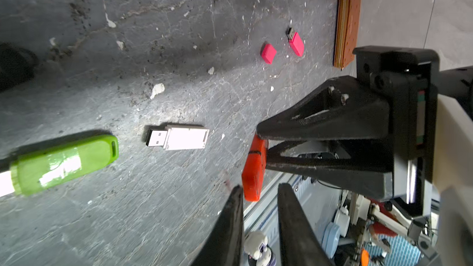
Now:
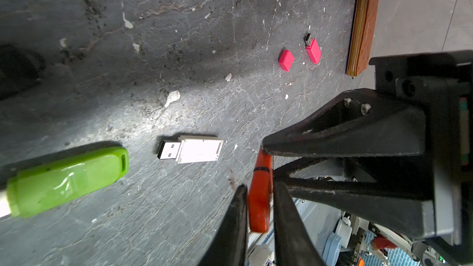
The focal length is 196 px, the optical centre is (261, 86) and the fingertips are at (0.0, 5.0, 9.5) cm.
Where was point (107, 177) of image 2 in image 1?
[99, 162]
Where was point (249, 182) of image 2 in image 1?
[242, 165]
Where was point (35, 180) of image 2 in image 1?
[34, 162]
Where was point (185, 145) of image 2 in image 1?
[171, 133]
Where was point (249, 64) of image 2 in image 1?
[231, 58]
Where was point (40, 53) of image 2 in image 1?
[33, 51]
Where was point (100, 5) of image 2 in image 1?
[84, 8]
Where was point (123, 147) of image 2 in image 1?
[113, 135]
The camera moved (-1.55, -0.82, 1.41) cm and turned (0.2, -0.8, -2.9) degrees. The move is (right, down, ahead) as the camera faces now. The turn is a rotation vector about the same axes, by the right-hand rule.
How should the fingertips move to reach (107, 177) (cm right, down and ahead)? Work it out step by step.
In image 1: (99, 162)
Lens distortion: small
With the camera's turn undone = (99, 162) rotated by (-0.2, 0.8, 2.9) degrees = (100, 154)
Shift in y = 154 - 177 = -23 px
Pixels from centre = 154 - 86 = 68 px
Depth = (focal length × move down - pixels from centre × move ahead) / shift = (196 × (-0.82) - 68 × 1.41) / (-23) = (-160.72 - 95.88) / (-23) = -256.6 / (-23) = 11.2 cm
Right of the camera ≈ -8.8 cm
Down from the camera ≈ 4.9 cm
Offset = (right, down, depth) - fingertips = (-8.8, 4.9, 11.2) - (0.0, 5.0, 9.5) = (-8.8, -0.1, 1.7) cm
Would the fingertips close on that exact spot? no
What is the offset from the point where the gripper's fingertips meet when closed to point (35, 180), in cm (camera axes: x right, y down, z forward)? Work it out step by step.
In image 1: (34, 162)
Lens distortion: small
With the camera's turn undone = (34, 162) rotated by (-0.2, 0.8, 2.9) degrees = (37, 150)
Shift in y = 150 - 180 = -30 px
Pixels from centre = 150 - 86 = 64 px
Depth = (focal length × move down - pixels from centre × move ahead) / shift = (196 × (-0.82) - 64 × 1.41) / (-30) = (-160.72 - 90.24) / (-30) = -250.96 / (-30) = 8.4 cm
Right of the camera ≈ -9.7 cm
Down from the camera ≈ 3.8 cm
Offset = (right, down, depth) - fingertips = (-9.7, 3.8, 8.4) - (0.0, 5.0, 9.5) = (-9.7, -1.2, -1.1) cm
Would the fingertips close on that exact spot? no
